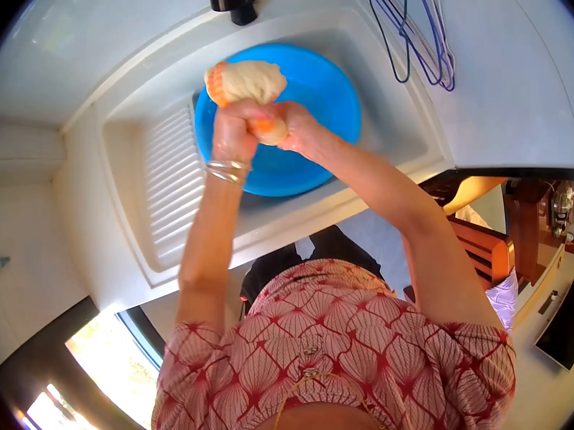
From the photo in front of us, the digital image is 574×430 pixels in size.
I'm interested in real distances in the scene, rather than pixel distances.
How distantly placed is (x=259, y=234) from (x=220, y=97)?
10.22 inches

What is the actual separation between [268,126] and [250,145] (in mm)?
35

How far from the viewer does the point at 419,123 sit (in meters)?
0.393

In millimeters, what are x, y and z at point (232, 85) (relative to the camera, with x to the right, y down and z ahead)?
(-66, -155, 226)

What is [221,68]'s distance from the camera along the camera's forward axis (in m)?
0.226

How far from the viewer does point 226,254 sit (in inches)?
11.51

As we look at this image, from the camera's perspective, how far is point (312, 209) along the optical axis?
1.366ft

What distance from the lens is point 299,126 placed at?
0.302 meters

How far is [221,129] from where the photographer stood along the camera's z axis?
0.824 ft

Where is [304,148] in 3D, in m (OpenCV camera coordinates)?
(0.026, -0.097, 0.314)

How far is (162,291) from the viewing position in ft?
1.396

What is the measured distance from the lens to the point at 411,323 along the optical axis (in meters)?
0.168

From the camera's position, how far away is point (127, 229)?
0.408 metres

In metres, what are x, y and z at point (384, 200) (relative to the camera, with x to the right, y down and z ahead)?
(0.125, -0.019, 0.265)

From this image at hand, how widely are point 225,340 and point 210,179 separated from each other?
0.651ft
